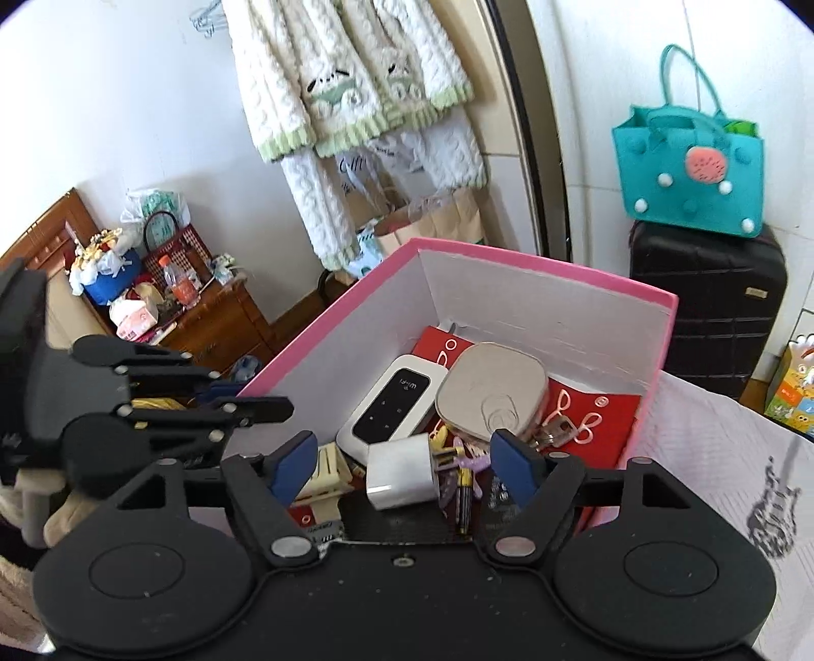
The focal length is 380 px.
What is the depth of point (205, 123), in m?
1.01
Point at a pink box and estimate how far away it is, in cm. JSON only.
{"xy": [550, 270], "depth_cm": 22.3}
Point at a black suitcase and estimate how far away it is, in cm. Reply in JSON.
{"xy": [707, 305], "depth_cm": 55.7}
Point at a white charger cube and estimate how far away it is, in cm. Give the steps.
Location: (402, 476)
Edges: (365, 479), (433, 466)
Size in the image = sqrt((433 - 365)^2 + (479 - 466)^2) = 69 px
True size: about 4.1 cm
Depth = focal length * true size / size in the image = 380 * 4.1 / 69 = 22.6 cm
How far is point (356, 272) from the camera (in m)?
1.29
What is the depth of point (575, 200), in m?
0.84
